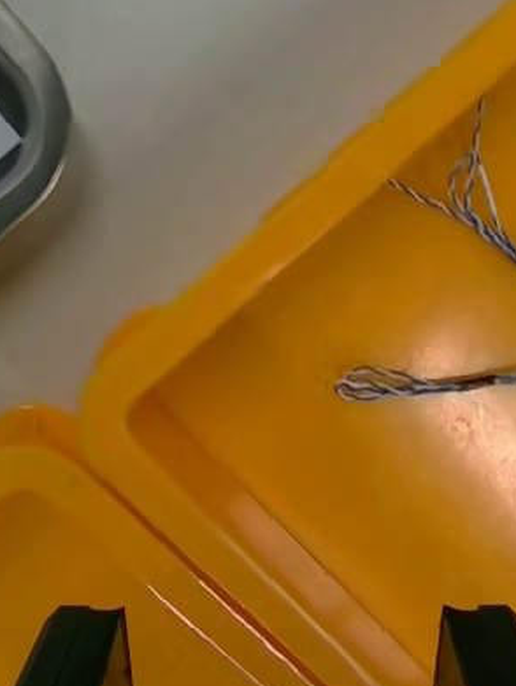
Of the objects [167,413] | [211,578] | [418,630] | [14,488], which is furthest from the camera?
[418,630]

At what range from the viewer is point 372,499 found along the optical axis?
318 millimetres

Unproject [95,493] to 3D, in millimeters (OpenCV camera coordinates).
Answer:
(-50, 47, 222)

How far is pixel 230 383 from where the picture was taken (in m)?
0.292

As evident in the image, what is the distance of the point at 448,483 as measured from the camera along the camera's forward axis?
12.75 inches

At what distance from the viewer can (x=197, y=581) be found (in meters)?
0.237

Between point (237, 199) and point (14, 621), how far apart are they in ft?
0.641

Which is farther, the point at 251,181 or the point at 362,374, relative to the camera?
the point at 362,374

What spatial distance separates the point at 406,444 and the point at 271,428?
64 millimetres

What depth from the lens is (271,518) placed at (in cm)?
30.6

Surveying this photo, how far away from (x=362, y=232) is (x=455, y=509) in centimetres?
14.0

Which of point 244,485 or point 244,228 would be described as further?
point 244,485

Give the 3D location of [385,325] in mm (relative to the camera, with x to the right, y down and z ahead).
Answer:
(55, -8, 300)

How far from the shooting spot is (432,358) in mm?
308

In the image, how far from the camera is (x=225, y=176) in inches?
10.87

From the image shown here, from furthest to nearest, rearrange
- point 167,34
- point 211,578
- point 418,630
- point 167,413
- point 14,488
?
point 418,630
point 167,413
point 167,34
point 211,578
point 14,488

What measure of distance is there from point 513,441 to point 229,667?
6.52 inches

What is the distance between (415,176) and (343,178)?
0.082 meters

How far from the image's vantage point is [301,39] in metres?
0.270

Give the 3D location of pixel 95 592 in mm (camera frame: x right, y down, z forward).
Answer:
(-67, 103, 299)

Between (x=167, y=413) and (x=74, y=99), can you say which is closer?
(x=74, y=99)

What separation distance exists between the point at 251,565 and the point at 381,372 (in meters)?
0.105

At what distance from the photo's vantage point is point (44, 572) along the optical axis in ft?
0.959
